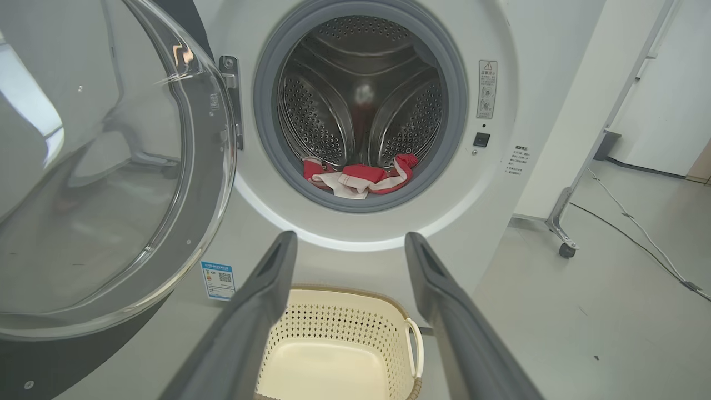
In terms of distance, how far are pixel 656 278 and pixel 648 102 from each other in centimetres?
246.2

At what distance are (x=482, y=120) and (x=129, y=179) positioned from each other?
17.74 inches

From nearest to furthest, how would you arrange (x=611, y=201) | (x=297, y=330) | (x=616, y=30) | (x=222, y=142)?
(x=222, y=142)
(x=297, y=330)
(x=616, y=30)
(x=611, y=201)

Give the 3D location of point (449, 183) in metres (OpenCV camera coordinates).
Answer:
(0.156, -0.054, 0.453)

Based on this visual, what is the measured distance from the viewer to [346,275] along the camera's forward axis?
22.14 inches

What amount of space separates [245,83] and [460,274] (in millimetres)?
500

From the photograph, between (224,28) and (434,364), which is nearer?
(224,28)

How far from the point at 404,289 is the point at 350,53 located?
560mm

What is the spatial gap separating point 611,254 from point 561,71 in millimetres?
1217

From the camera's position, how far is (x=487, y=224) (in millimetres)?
471

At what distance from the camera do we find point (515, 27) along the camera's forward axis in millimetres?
332

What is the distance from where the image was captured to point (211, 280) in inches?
22.72

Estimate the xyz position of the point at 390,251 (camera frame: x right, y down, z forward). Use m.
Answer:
(0.065, 0.068, 0.517)

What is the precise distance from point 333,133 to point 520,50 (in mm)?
493

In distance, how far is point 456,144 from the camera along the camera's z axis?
418 mm

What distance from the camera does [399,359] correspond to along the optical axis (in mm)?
495

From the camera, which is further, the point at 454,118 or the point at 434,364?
the point at 434,364

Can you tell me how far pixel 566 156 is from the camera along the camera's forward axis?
3.332 feet

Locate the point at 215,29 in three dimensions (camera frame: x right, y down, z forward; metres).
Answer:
(-0.186, -0.248, 0.349)

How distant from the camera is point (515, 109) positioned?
0.383 meters

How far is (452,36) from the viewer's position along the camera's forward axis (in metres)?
0.350

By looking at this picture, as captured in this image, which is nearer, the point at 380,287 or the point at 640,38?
the point at 380,287

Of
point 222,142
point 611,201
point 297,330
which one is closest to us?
point 222,142
